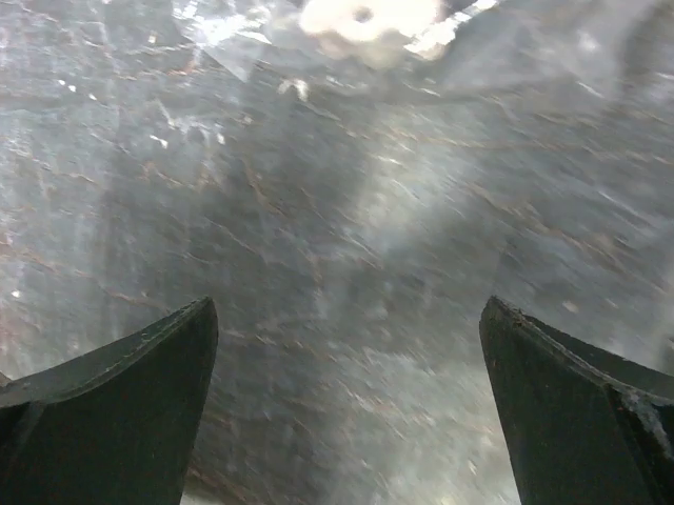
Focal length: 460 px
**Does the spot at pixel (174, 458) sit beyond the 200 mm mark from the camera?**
No

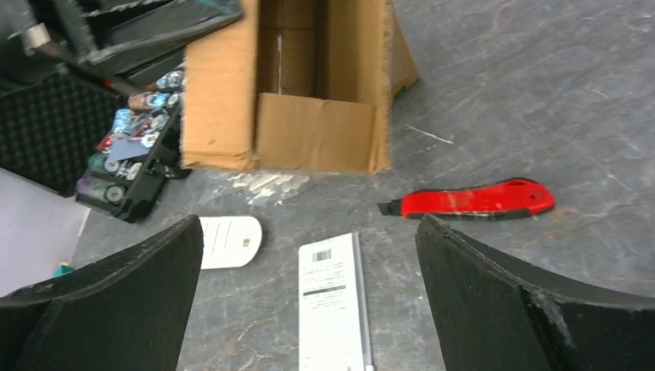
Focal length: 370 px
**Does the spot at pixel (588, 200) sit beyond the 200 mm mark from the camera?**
Yes

